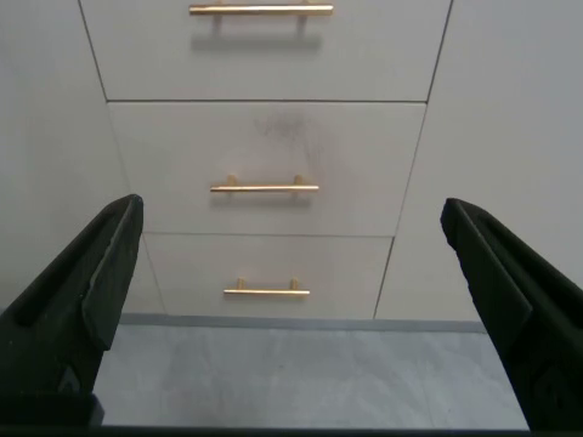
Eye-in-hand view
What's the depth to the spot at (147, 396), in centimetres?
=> 73.0
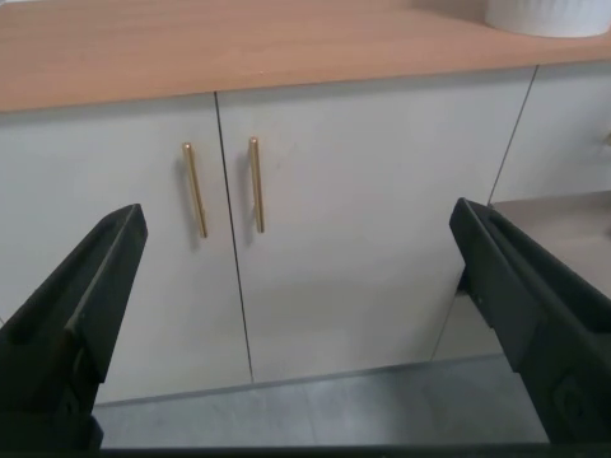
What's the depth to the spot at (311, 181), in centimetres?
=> 57.4
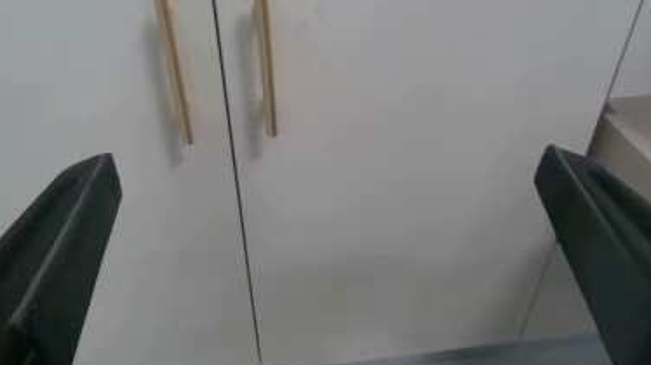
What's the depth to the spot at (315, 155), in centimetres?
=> 59.7
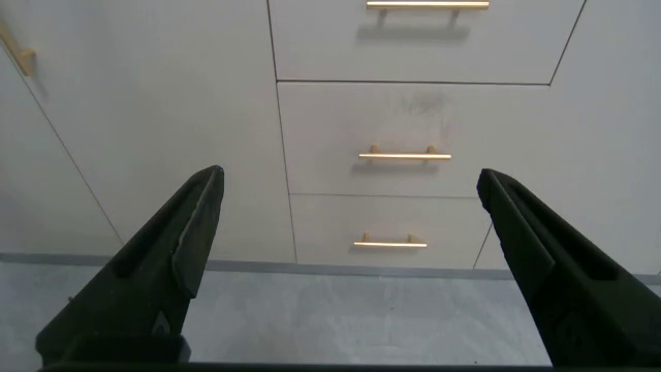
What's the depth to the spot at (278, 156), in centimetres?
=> 58.0
